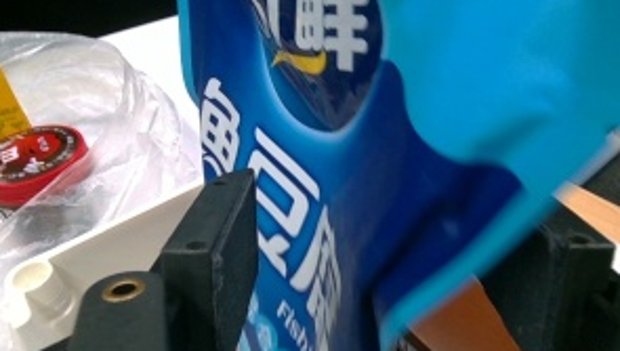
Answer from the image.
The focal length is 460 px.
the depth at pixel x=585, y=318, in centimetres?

7.2 centimetres.

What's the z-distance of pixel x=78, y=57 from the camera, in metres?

The camera is 0.400 metres from pixel x=78, y=57.

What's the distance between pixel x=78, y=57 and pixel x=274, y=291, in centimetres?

Somewhere around 34.6 centimetres.

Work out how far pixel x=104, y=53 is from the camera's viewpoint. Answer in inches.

It's 15.4 inches away.

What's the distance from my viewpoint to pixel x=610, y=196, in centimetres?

The camera is 130.7 centimetres from pixel x=610, y=196.

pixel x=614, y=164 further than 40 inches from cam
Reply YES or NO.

YES.

